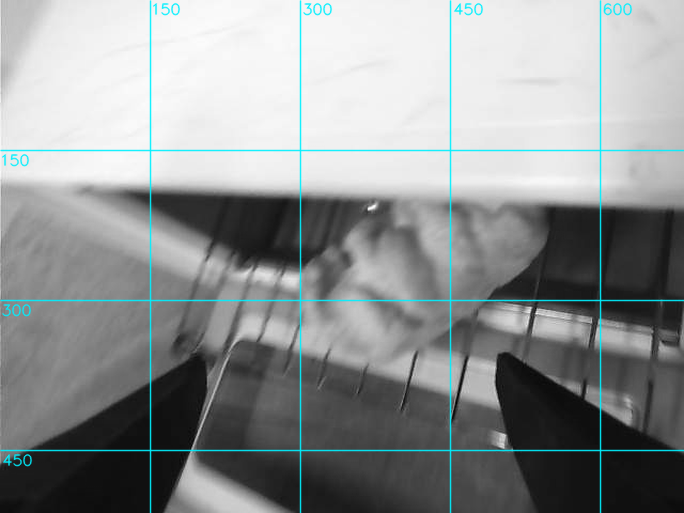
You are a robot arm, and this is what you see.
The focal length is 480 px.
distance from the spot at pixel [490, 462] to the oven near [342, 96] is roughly 8.6 inches
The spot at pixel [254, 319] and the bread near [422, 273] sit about 7.8 inches from each other.
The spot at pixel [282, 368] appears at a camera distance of 13.5 inches.
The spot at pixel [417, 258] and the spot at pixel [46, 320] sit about 19.4 inches from each other.
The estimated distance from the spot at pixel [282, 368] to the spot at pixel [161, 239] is 4.8 inches.
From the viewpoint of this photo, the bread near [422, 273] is 7.1 inches away.
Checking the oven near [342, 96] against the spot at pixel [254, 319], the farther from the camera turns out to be the spot at pixel [254, 319].
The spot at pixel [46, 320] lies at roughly 20.4 inches from the camera.
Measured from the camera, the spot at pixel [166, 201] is 11.3 inches away.
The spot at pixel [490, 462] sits 10.0 inches from the camera.
